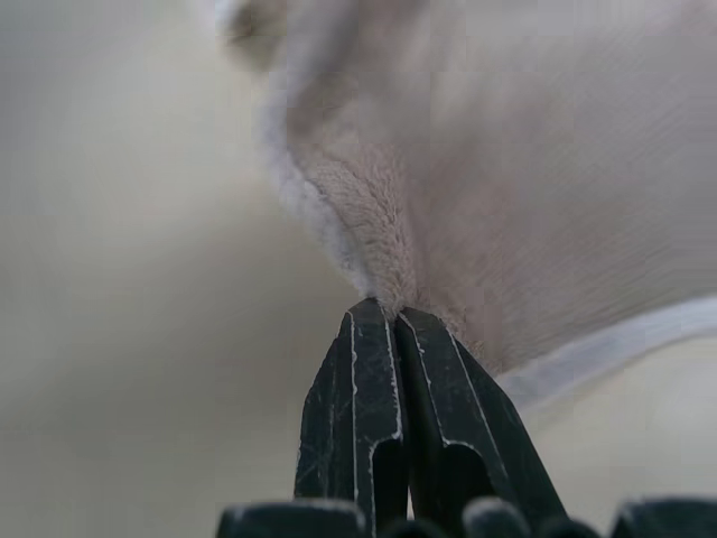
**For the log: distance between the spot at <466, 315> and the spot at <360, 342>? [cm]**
4 centimetres

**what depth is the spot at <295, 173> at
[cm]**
10 centimetres

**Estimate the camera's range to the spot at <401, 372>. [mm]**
72 millimetres

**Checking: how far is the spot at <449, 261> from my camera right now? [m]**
0.11 metres

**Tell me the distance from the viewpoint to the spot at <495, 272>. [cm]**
11 centimetres

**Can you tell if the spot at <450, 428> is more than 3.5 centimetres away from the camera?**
yes

